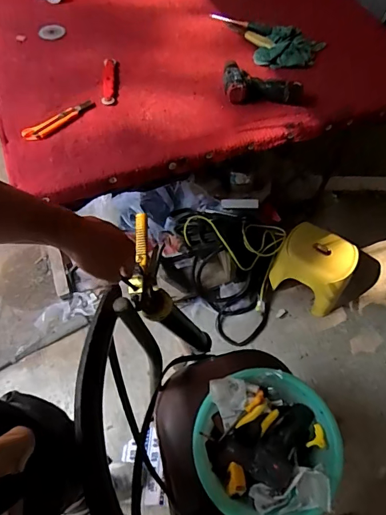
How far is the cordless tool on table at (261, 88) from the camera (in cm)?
109.1
